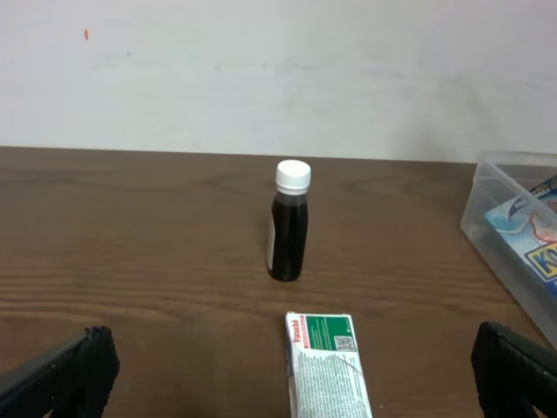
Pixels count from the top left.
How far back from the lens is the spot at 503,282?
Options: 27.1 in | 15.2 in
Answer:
15.2 in
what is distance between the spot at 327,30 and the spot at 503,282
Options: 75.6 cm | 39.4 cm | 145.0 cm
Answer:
39.4 cm
